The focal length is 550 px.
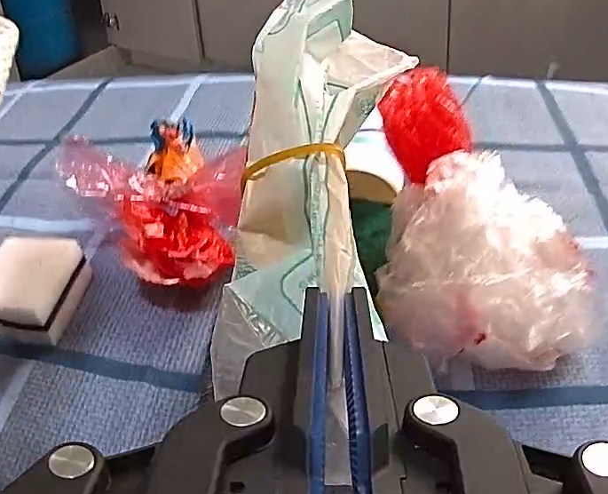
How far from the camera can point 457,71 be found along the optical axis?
1225mm

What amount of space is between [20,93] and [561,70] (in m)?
1.062

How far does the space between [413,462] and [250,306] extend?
0.069 m

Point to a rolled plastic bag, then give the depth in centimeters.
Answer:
(304, 155), 13.8 centimeters

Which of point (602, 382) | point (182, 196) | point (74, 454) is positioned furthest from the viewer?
point (182, 196)

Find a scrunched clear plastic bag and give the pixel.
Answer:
[486, 280]

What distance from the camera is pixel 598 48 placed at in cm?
99.1

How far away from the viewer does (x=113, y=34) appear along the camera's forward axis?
1866 millimetres

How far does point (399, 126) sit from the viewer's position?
0.227 metres

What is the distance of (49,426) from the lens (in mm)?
224

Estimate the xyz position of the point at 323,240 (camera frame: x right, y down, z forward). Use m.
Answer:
(0.005, -0.002, 0.130)

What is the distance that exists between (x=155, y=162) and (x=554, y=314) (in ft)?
0.848

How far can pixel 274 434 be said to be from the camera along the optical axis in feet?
0.265

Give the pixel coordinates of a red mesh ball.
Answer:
[424, 120]

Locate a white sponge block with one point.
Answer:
(27, 289)

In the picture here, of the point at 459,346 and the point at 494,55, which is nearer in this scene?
the point at 459,346

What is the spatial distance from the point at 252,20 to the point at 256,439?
156.9 cm

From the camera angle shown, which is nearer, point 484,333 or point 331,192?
point 331,192

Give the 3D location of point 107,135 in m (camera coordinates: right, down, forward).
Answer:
(-0.165, -0.089, 0.432)

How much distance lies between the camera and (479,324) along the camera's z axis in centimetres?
19.8

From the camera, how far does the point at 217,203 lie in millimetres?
295
